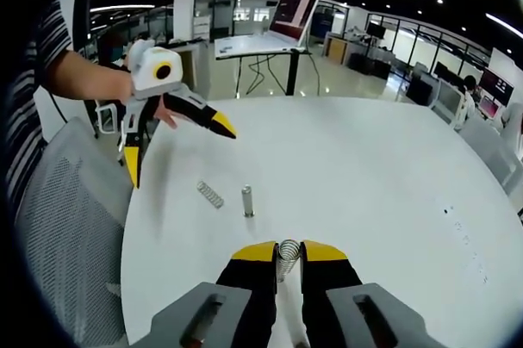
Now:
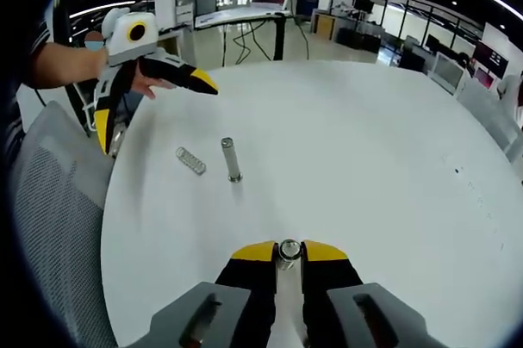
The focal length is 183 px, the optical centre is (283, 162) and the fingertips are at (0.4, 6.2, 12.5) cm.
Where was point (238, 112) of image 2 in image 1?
[252, 152]
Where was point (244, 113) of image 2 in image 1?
[258, 153]
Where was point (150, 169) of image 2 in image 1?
[170, 194]
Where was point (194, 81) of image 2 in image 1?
[214, 124]
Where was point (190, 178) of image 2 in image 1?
[209, 210]
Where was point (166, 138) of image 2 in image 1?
[186, 167]
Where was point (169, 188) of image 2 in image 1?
[190, 216]
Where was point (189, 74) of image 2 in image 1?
[211, 117]
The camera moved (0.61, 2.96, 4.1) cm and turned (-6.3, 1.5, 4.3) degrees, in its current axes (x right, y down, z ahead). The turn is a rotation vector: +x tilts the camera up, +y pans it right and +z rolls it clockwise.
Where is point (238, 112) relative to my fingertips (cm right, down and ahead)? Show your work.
Same point in image 1: (252, 152)
Lens distortion: too large to triangulate
Estimated depth ≈ 29.1 cm
Right of the camera ≈ -7.6 cm
Down from the camera ≈ -8.4 cm
From the fingertips = (right, down, depth) - fingertips = (-7.6, -8.4, 29.1) - (0.4, 6.2, 12.5) = (-8.0, -14.6, 16.6) cm
If I closed now, would that point be between the fingertips? no
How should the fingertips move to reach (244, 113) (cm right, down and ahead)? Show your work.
Same point in image 1: (258, 153)
Lens distortion: small
With the camera's turn undone = (258, 153) rotated by (6.3, -1.5, -4.3) degrees = (251, 135)
Disparity in y = 135 - 113 = 22 px
Pixels from centre = 135 - 162 = -27 px
Depth = (focal length × move down - pixels from centre × move ahead) / disparity = (183 × 2.96 - (-27) × 4.1) / 22 = (541.68 - (-110.7)) / 22 = 652.38 / 22 = 29.7 cm
Right of the camera ≈ -6.7 cm
Down from the camera ≈ -8.4 cm
From the fingertips = (right, down, depth) - fingertips = (-6.7, -8.4, 29.7) - (0.4, 6.2, 12.5) = (-7.1, -14.6, 17.2) cm
If I closed now, would that point be between the fingertips? no
